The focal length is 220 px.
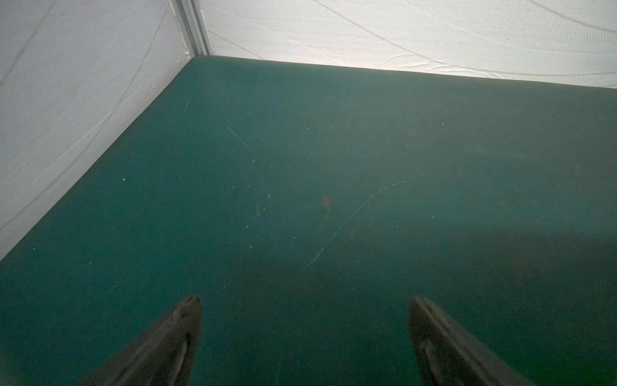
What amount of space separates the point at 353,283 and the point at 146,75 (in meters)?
0.383

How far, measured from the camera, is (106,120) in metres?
0.265

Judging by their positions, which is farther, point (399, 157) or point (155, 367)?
point (399, 157)

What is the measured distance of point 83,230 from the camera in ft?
0.604

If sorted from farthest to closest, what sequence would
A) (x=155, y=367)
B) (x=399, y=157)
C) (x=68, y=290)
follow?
(x=399, y=157) → (x=68, y=290) → (x=155, y=367)

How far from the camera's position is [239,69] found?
1.169ft

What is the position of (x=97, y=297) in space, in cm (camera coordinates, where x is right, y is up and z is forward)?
(-14.8, -7.2, 15.3)

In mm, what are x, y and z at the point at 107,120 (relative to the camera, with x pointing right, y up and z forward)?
(-245, 78, 266)

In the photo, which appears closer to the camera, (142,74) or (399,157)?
(399,157)

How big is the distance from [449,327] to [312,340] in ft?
0.297

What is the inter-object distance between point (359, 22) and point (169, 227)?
353mm

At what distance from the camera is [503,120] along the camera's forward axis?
0.881ft

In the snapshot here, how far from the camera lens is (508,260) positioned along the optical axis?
16.7 centimetres

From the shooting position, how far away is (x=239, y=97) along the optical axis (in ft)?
1.000

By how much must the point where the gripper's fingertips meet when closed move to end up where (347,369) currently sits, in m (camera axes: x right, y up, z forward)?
(0.025, -0.051, 0.034)

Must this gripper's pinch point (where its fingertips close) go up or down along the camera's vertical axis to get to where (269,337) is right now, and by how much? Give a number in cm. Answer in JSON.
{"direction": "down", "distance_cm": 3.9}

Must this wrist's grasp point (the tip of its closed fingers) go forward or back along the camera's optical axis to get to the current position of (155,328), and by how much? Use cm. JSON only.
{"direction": "back", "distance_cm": 1.8}

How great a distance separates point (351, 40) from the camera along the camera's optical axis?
339mm

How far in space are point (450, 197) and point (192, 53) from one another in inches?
17.59

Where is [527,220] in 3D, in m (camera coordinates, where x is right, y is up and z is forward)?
(0.193, -0.026, 0.187)

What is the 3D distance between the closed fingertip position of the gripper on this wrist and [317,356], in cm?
6.0

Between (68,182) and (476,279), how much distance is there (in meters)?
0.377

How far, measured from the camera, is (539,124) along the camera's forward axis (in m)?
0.264

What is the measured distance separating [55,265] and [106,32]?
258 millimetres

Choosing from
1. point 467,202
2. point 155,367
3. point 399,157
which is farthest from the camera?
point 399,157

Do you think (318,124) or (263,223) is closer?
(263,223)

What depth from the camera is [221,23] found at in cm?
34.1
